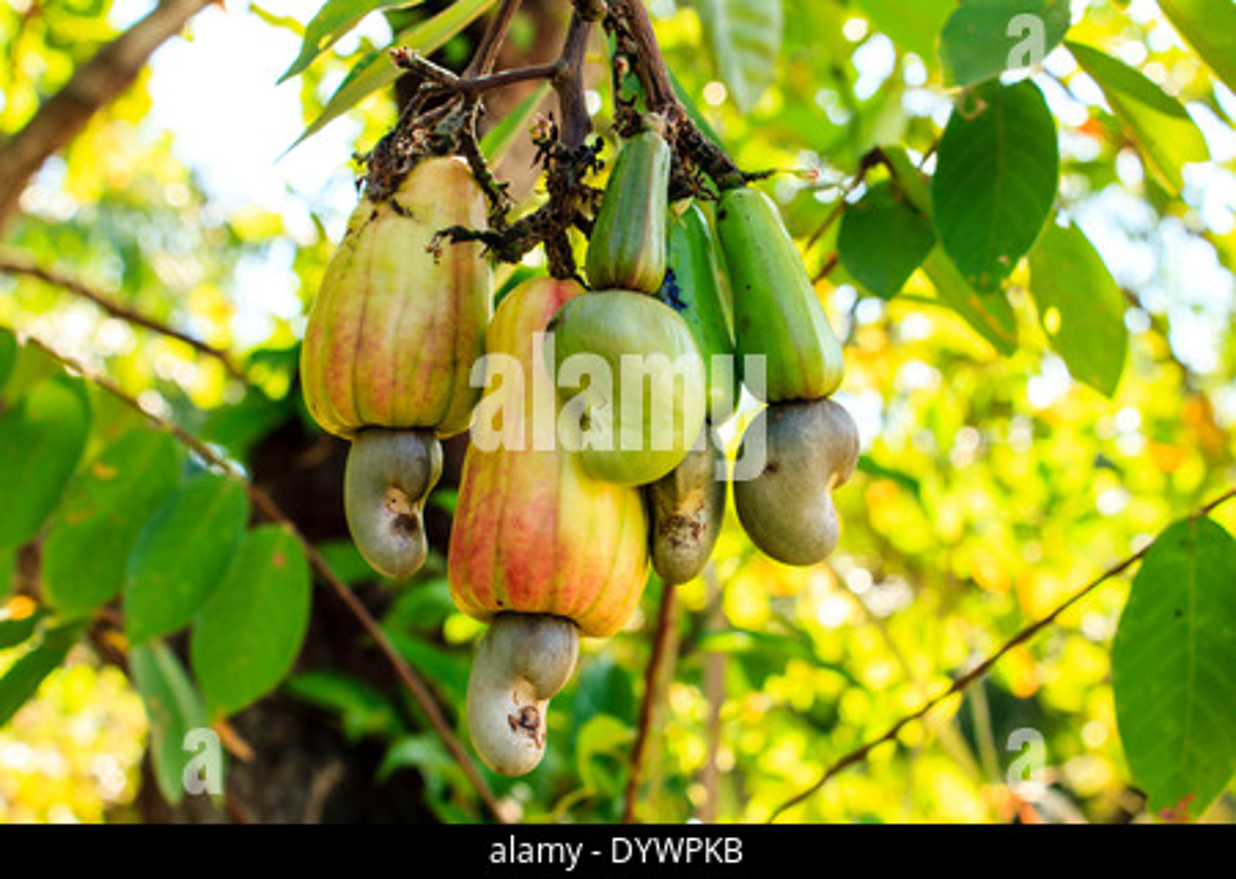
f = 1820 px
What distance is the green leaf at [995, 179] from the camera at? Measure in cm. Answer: It's roughly 51.3 cm from the lens.
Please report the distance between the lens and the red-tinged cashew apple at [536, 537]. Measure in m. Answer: The camera is 0.407 m from the red-tinged cashew apple at [536, 537].
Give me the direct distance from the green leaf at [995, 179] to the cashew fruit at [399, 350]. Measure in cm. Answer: Straight line: 18.6 cm.
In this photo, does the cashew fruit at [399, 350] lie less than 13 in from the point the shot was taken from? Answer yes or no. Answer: No
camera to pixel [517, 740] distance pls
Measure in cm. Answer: I'd say 41.0 cm.
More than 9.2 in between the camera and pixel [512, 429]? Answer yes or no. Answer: Yes
